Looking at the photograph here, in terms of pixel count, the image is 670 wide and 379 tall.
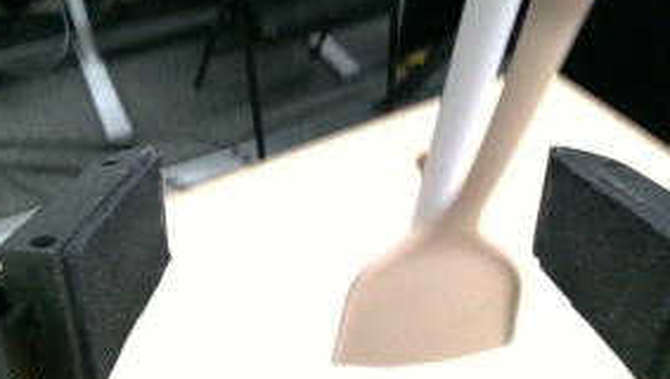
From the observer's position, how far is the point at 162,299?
1.321 ft

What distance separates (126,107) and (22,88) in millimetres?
338

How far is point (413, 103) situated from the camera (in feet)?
5.380

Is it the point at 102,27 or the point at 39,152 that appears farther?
the point at 102,27

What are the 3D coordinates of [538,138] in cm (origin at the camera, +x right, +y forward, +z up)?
(23.0, 58.5, 5.8)

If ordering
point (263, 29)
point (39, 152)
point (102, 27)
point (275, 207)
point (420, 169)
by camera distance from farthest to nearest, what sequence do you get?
point (102, 27)
point (39, 152)
point (263, 29)
point (420, 169)
point (275, 207)

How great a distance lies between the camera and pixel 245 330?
1.287ft

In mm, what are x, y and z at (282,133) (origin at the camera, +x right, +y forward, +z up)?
(-152, 1488, 162)

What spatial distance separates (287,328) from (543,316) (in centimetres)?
21.0

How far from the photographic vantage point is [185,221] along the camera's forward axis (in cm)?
45.8

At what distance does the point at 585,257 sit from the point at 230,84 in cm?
163.3

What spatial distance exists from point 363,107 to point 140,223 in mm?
1546

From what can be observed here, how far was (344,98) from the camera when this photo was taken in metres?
1.635

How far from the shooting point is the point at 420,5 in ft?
4.910

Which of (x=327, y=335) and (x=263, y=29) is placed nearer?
(x=327, y=335)

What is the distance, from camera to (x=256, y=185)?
0.496 meters

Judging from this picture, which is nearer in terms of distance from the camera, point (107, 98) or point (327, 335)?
point (327, 335)

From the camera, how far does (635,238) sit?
0.267 ft

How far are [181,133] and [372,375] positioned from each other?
1.218 meters

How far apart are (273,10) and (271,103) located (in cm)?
46.8

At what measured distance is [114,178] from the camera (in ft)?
0.286

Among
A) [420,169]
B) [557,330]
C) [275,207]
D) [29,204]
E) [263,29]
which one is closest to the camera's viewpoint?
[557,330]

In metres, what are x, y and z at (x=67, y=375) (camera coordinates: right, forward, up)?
(-0.039, 0.074, -0.027)
